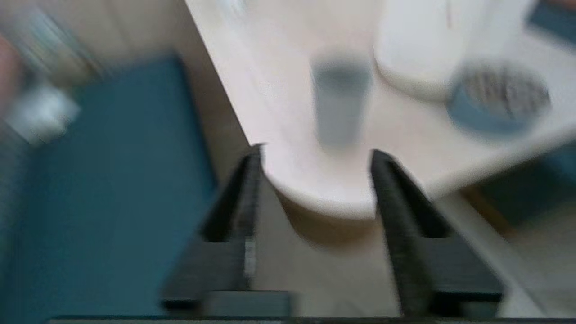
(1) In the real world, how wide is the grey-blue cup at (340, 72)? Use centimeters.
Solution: I'd say 6.2 centimeters.
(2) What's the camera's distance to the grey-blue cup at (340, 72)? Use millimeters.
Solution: I'd estimate 393 millimeters.
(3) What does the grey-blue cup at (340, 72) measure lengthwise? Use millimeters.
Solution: I make the grey-blue cup at (340, 72) about 120 millimeters.
